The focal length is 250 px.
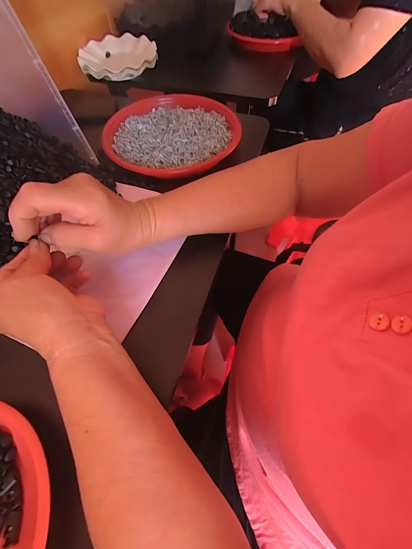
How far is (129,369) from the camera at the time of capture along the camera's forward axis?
0.21 meters

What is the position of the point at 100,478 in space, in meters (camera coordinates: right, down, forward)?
(-0.069, 0.133, 0.161)

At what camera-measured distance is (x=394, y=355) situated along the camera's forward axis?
0.16m

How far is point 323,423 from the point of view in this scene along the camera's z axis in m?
0.16

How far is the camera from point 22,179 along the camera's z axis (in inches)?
13.93

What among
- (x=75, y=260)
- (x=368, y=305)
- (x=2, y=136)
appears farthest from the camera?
(x=2, y=136)

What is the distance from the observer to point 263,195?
302 millimetres

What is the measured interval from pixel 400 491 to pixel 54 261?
0.31 m

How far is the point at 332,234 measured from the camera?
0.24 metres

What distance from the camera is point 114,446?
168 millimetres

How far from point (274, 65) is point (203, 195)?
645 millimetres

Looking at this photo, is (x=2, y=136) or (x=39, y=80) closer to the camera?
(x=39, y=80)

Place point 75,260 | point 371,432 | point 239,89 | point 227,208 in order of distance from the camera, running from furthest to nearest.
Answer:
point 239,89 > point 227,208 > point 75,260 > point 371,432

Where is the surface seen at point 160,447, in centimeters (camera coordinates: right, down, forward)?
(-3.2, 12.4, 17.7)

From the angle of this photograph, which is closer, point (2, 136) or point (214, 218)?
point (214, 218)

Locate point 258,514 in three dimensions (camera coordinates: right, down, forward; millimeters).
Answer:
(66, 304, 314)

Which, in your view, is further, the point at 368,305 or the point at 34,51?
the point at 34,51

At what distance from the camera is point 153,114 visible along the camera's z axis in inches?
19.14

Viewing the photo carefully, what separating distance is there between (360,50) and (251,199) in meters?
0.51

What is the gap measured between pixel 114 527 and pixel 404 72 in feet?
3.01

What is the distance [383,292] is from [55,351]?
24.5cm

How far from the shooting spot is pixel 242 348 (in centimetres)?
39.9

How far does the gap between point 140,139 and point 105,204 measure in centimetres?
28.0
